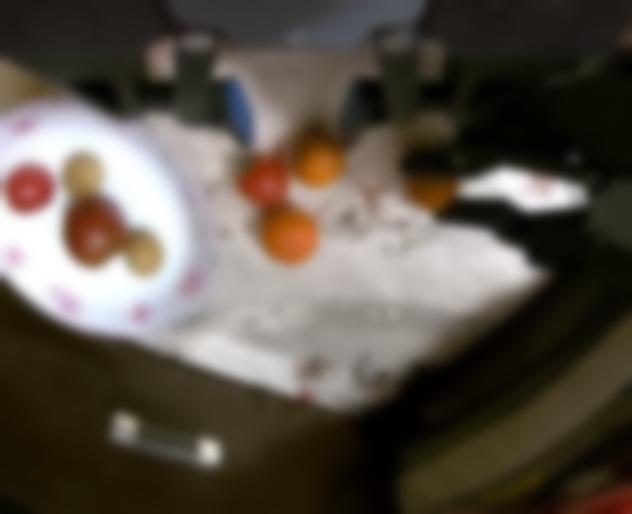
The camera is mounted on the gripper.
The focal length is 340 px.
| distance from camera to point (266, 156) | 7.1 in |
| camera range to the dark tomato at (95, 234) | 6.4 in |
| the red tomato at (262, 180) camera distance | 7.0 in |
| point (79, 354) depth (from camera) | 9.0 in |
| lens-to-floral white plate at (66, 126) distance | 5.6 in |
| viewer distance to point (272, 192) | 7.1 in |
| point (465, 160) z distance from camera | 5.3 in |
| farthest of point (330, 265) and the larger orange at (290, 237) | Point (330, 265) |
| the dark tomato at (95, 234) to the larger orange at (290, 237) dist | 4.5 in |
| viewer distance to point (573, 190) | 8.8 in |
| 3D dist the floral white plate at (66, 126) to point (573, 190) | 14.6 in |
